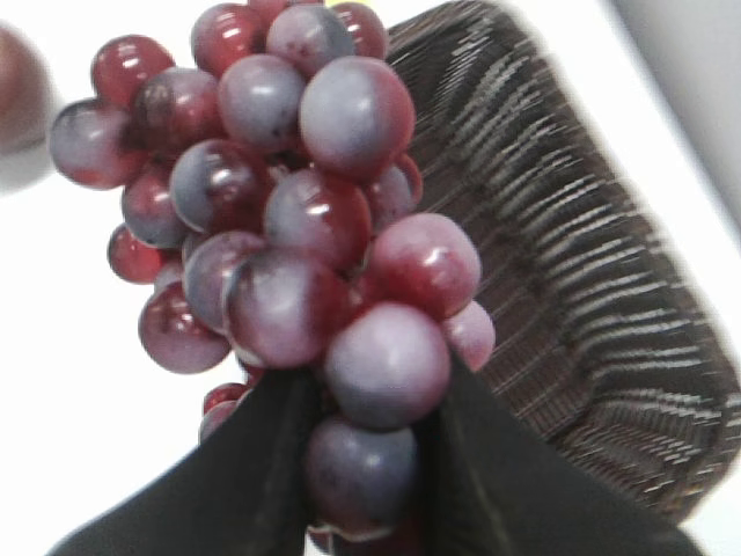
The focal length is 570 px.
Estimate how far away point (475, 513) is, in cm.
6.1
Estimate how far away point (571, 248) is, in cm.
34.6
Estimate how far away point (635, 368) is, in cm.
33.6
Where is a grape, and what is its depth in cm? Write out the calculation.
Pixel: (356, 112)
Endpoints: (314, 158), (396, 76)
Apparent span = √((396 - 314)² + (158 - 76)²) = 116 px
True span ≈ 2.1 cm
Depth = focal length · true span / apparent span = 570 · 2.1 / 116 = 10.3 cm
